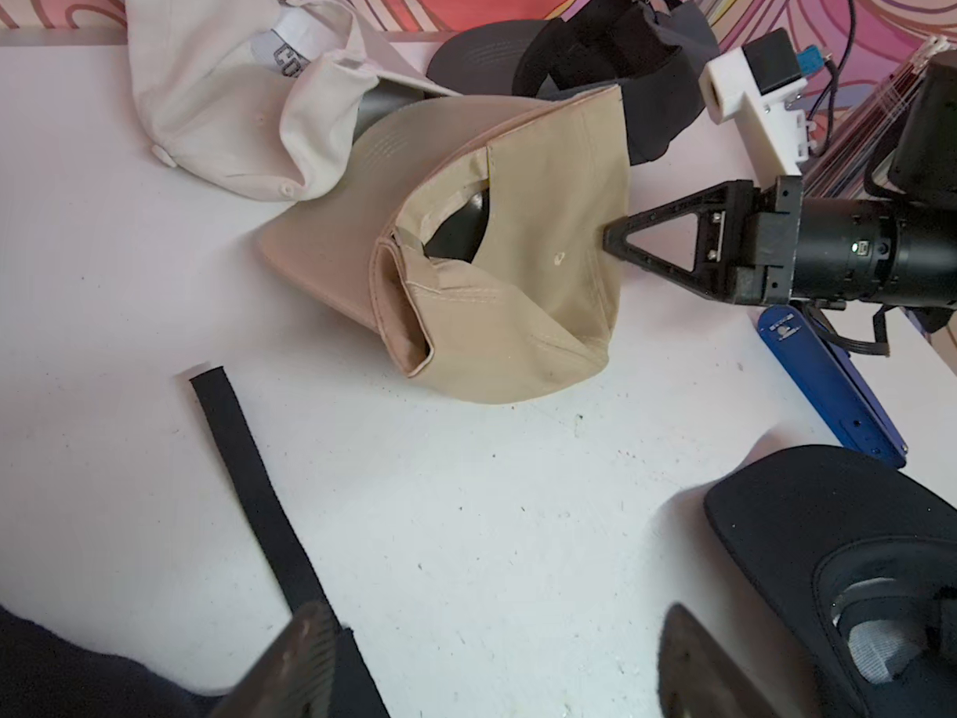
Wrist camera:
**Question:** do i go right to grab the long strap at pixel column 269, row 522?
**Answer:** No

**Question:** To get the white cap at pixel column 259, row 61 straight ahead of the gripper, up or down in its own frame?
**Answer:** Up

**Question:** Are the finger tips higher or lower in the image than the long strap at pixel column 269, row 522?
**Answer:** Lower

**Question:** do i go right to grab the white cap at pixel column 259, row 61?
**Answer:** No

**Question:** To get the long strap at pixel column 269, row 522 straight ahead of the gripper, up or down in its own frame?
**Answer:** Down

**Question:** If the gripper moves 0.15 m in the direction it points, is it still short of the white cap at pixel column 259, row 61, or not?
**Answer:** Yes

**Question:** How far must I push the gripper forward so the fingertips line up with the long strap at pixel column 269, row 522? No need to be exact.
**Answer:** 5 in

